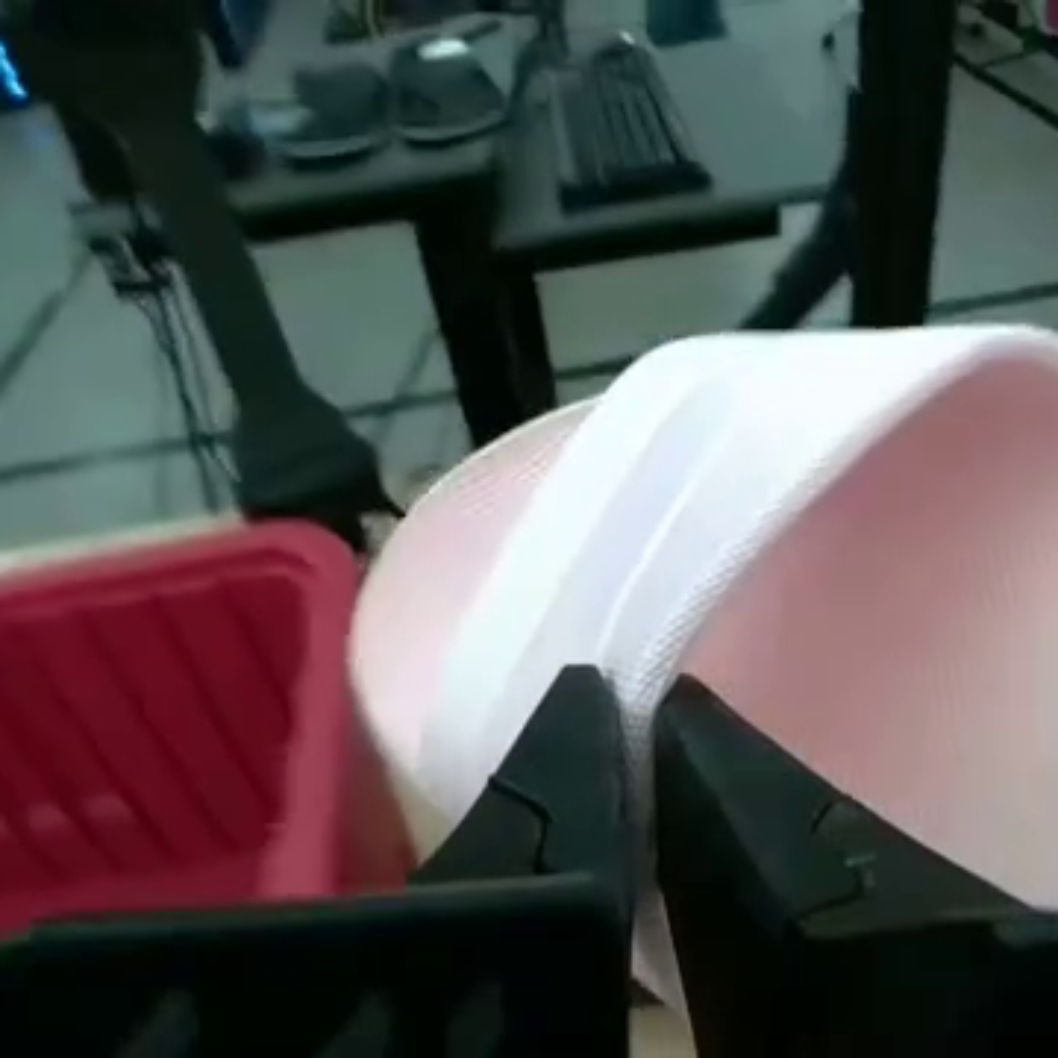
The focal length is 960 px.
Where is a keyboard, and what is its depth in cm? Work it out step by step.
Position in the image: (621, 136)
Edge pixels: (555, 133), (676, 113)
Apparent size = √((676 - 555)² + (133 - 113)²) = 123 px
Actual size ≈ 15.1 cm
Distance = focal length × actual size / apparent size = 960 × 15.1 / 123 = 117.9 cm
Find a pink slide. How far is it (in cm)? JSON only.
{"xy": [1038, 680], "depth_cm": 16.0}
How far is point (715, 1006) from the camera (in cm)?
7.8
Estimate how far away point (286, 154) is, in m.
1.016
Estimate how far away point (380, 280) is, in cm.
325.7
